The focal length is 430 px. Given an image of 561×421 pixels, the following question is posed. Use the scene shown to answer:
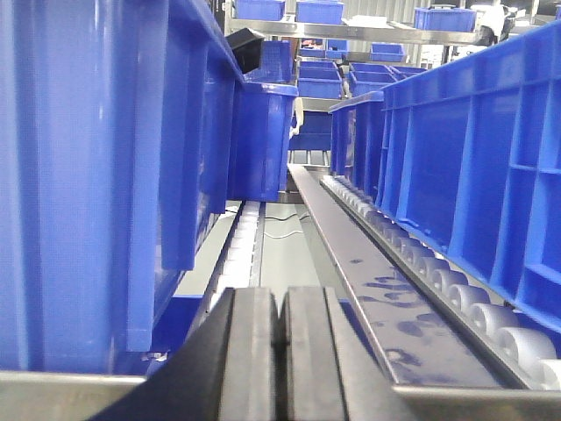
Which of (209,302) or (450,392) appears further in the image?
(209,302)

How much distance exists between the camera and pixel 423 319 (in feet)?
0.97

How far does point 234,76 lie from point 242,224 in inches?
10.09

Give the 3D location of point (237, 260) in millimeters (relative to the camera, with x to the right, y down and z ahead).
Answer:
(-37, 80, 509)

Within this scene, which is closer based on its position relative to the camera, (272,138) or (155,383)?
(155,383)

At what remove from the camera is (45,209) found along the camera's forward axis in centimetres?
17.4

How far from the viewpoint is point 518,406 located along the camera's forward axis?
0.659 ft

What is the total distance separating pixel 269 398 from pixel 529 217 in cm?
21.2

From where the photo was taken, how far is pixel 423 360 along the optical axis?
240mm

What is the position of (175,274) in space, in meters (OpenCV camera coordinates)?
(-0.060, 0.053, 0.284)

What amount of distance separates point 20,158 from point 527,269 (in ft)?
0.80

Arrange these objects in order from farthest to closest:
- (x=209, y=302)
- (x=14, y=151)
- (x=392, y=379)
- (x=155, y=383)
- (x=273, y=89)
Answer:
(x=273, y=89) → (x=209, y=302) → (x=392, y=379) → (x=14, y=151) → (x=155, y=383)

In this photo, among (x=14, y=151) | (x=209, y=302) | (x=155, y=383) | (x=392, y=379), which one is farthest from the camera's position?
(x=209, y=302)

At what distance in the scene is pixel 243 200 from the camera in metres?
0.66

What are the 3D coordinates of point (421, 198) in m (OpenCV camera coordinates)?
(0.143, 0.006, 0.415)

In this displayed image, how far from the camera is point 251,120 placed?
23.99 inches

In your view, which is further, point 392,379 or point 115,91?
point 392,379

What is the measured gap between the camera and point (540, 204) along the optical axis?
22.8cm

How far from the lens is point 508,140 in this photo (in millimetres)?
268

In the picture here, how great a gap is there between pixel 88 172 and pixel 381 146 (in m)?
0.48

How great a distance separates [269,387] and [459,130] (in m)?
0.32

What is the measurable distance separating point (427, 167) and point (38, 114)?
1.104 ft

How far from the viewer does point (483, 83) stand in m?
0.30
